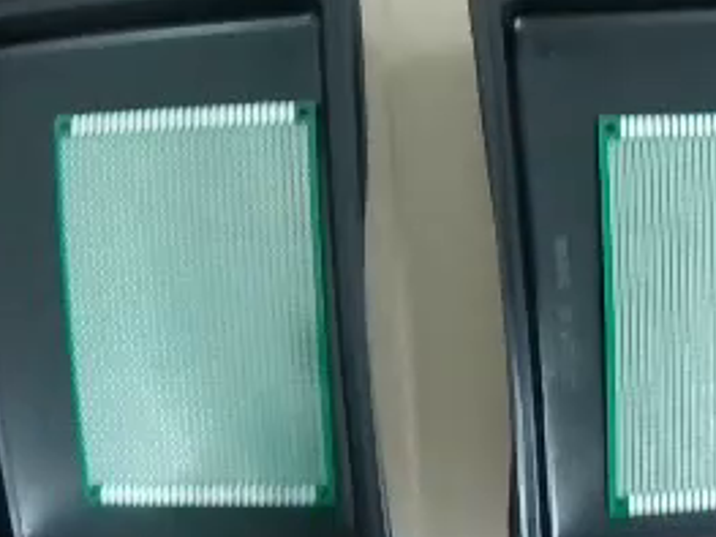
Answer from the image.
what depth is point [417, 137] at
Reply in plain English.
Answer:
The distance from the camera to point [417, 137] is 28.0 centimeters.
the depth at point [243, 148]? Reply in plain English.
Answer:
The camera is separated from point [243, 148] by 28.2 centimeters.
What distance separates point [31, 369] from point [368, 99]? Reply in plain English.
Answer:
distance from point [31, 369] to point [368, 99] is roughly 13.3 centimeters
